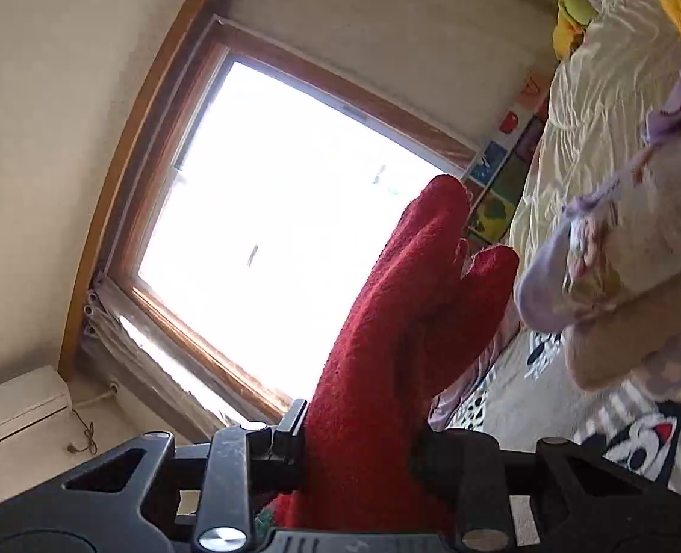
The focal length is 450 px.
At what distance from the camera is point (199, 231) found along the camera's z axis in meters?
2.187

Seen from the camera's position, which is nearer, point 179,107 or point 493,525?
point 493,525

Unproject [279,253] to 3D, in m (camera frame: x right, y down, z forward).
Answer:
(-0.279, -0.109, 2.049)

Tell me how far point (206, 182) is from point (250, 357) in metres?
0.907

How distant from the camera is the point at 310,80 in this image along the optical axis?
1.778m

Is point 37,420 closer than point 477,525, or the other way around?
point 477,525

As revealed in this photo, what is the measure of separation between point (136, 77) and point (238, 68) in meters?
0.509

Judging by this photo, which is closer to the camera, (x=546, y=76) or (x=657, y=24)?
(x=657, y=24)

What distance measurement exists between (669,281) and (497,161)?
4.773ft

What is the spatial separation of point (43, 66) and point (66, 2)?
27.4 cm

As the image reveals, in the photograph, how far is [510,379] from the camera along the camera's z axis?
0.942 metres

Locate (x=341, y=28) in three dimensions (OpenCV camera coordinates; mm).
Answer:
(-4, -1051, 1694)

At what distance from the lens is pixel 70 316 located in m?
2.343

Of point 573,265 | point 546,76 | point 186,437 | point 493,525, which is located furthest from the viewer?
point 186,437

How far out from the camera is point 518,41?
145.7 centimetres

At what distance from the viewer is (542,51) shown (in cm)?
142.8

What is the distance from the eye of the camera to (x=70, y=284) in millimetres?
2265

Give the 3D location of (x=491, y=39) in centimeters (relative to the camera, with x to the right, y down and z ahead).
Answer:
(57.2, -92.6, 149.3)

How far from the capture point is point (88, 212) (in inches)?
83.27

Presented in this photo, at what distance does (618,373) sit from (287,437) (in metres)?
0.279

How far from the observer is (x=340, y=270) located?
195.9 cm

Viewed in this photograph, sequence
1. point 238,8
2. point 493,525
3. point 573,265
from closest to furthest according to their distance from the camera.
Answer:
point 493,525 < point 573,265 < point 238,8

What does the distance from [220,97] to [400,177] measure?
981 millimetres
